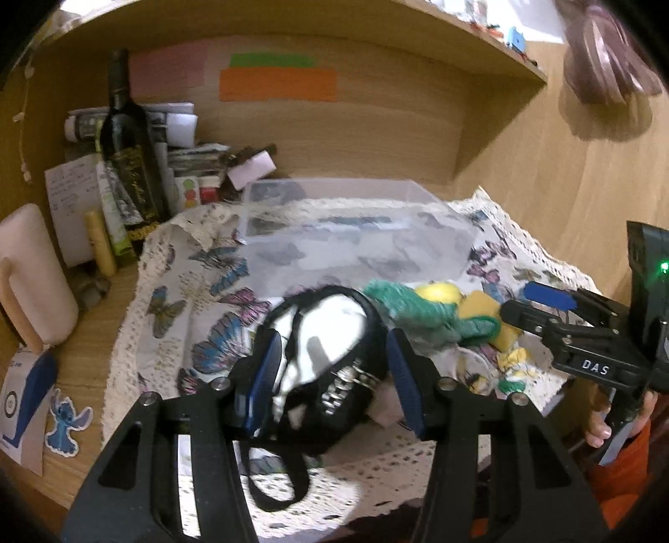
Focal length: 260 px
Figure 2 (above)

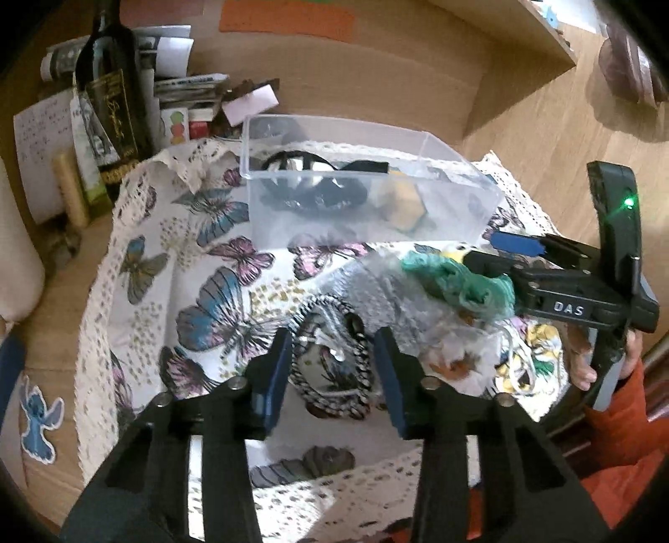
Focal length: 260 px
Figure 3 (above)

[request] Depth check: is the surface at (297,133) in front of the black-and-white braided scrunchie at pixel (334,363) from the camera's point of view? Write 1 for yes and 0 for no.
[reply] 0
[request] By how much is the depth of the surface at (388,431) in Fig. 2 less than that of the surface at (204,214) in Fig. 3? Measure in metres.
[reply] 0.077 meters.
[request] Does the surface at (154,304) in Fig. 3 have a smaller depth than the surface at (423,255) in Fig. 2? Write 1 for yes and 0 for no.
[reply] 1
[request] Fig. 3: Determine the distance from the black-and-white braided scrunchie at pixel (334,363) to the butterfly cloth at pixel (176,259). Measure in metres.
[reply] 0.143 meters.
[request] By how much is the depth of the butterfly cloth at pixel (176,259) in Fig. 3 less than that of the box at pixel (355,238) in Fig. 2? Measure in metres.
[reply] 0.059 meters.
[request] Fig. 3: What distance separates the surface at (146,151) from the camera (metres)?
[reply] 0.200 meters.
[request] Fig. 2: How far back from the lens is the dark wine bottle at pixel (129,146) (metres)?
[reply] 0.190 meters.
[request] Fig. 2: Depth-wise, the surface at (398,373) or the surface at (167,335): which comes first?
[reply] The surface at (398,373).
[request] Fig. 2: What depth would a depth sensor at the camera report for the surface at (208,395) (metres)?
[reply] 0.065 meters.
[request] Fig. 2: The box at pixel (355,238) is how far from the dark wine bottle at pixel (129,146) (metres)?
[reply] 0.272 meters.
